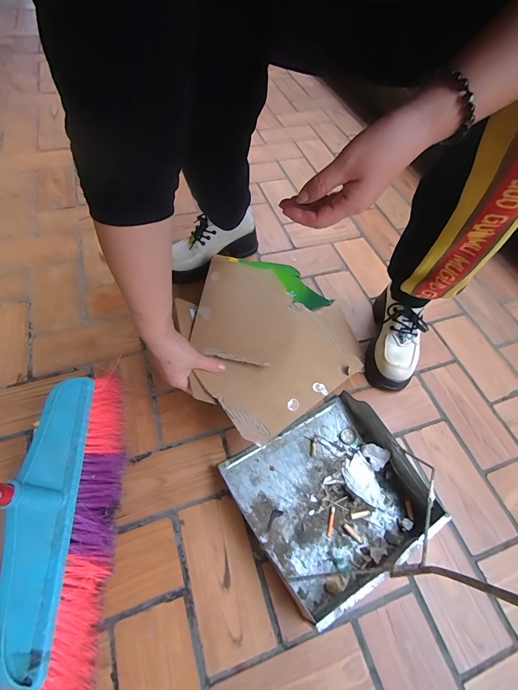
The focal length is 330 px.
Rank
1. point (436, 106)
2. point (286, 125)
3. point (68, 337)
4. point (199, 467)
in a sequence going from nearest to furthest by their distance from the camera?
point (436, 106) → point (199, 467) → point (68, 337) → point (286, 125)

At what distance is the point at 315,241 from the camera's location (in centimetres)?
84.3

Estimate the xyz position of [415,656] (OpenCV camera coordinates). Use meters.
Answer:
(0.200, 0.398, 0.417)

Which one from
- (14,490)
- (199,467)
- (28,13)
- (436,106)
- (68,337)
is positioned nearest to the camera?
(436,106)

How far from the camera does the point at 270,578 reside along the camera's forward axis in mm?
455

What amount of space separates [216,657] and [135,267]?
0.48 m

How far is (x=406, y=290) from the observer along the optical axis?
0.55 m

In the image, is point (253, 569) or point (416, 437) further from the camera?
point (416, 437)

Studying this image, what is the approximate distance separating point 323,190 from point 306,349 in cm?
34.1

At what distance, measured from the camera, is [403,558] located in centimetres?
41.9

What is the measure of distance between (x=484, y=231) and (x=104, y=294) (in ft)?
2.26

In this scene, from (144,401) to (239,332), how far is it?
21.6 cm

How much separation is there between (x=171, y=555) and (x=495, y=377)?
670 mm

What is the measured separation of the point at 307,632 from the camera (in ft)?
1.39

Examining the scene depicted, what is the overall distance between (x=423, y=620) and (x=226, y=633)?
265 millimetres

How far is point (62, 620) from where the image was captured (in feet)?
1.17

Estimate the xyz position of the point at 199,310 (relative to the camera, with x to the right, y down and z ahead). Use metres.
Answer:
(-0.104, -0.060, 0.570)

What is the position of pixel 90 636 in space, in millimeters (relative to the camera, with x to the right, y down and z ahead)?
(-200, 345, 386)

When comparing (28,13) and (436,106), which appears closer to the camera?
(436,106)

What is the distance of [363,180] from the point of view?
281mm

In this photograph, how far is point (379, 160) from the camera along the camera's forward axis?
0.895 ft

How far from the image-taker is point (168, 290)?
401mm

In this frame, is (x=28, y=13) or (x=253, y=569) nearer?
(x=253, y=569)
